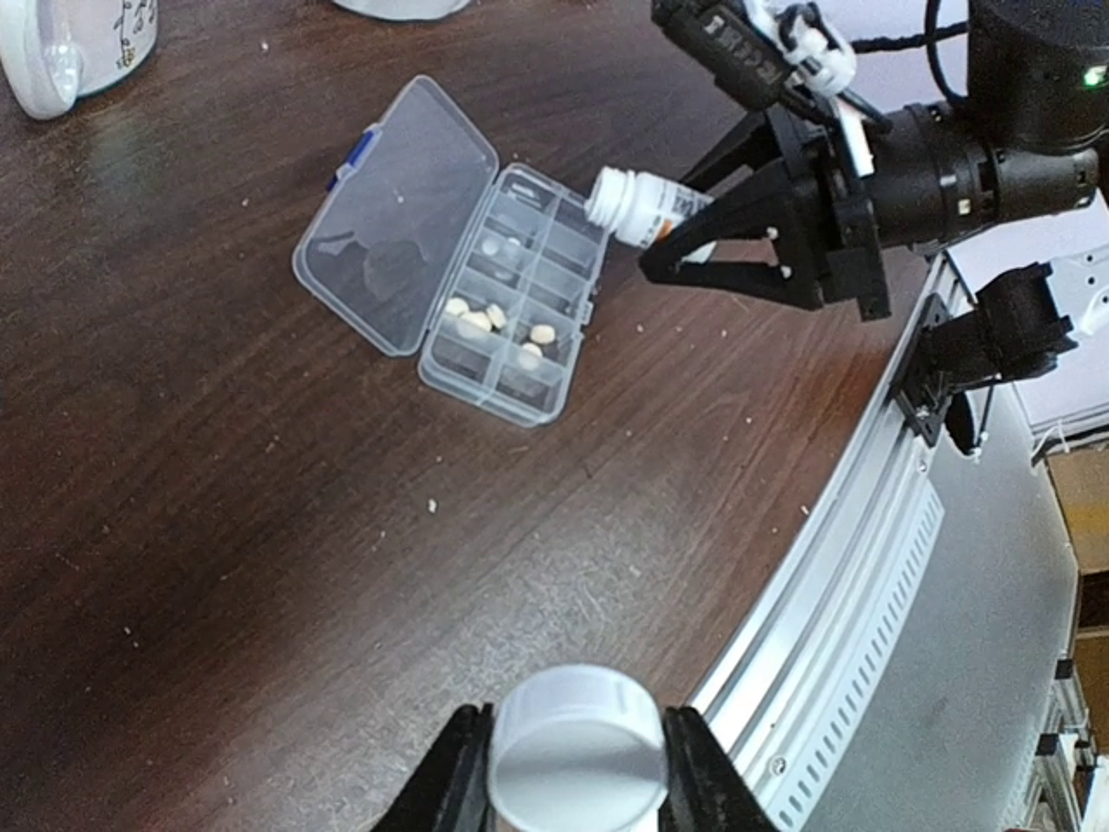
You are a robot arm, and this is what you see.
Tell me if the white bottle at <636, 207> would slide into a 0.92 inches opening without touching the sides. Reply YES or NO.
NO

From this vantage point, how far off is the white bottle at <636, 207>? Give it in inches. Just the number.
9.1

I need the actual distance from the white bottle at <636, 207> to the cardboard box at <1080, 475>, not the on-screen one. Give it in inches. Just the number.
30.4

